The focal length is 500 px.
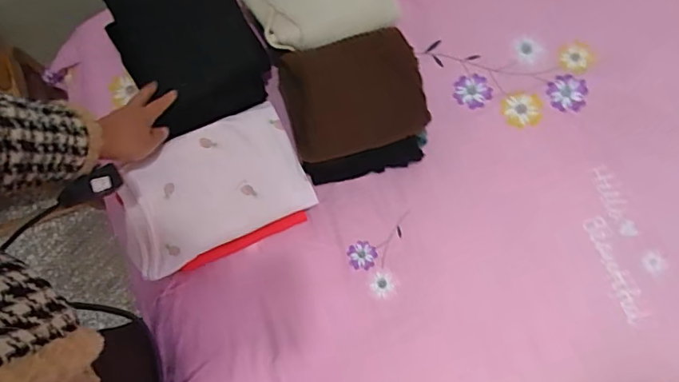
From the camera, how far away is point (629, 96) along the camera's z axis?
838 mm

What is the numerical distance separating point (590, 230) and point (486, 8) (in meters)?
0.407

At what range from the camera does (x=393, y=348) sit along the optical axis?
736mm

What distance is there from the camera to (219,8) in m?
0.749

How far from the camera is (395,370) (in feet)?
2.385

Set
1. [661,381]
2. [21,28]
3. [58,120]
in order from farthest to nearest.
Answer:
1. [21,28]
2. [661,381]
3. [58,120]

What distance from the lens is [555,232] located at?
0.772 metres

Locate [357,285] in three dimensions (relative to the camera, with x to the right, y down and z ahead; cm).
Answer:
(2.8, 14.5, 76.6)

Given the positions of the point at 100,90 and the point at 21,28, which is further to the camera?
the point at 21,28

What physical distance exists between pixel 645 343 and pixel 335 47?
2.086ft

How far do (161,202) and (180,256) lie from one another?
81mm

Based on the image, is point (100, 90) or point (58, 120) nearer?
point (58, 120)

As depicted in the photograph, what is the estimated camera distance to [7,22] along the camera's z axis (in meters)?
1.119

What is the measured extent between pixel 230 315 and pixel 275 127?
0.948 ft

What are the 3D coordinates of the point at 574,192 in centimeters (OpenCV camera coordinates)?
(37.3, 0.3, 79.1)

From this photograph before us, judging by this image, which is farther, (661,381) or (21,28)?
(21,28)

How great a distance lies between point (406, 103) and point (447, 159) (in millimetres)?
139

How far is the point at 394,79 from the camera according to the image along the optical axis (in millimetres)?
717

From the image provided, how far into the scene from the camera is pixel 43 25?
1.136 m

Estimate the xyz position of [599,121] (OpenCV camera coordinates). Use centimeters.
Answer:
(43.2, -11.5, 82.8)

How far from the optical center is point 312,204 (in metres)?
0.754

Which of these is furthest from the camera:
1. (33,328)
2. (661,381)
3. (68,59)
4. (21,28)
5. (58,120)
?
(21,28)

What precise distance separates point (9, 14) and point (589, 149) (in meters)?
1.220
